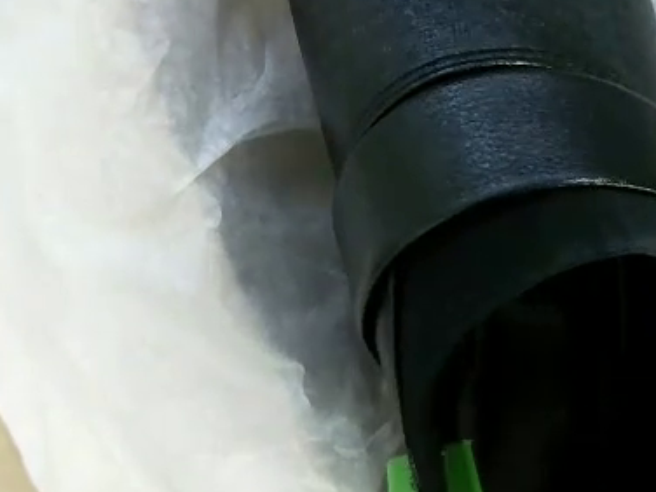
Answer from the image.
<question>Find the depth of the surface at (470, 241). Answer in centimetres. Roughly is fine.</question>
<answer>9 cm</answer>
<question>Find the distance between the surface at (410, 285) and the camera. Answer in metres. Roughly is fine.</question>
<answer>0.09 m</answer>
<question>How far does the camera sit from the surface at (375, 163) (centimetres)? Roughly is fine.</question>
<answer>10 cm</answer>
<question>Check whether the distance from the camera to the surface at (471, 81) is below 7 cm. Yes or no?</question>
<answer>no</answer>
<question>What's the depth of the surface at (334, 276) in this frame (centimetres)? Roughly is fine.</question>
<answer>15 cm</answer>
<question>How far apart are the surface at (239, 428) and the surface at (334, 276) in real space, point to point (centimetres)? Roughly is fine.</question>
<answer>5 cm</answer>
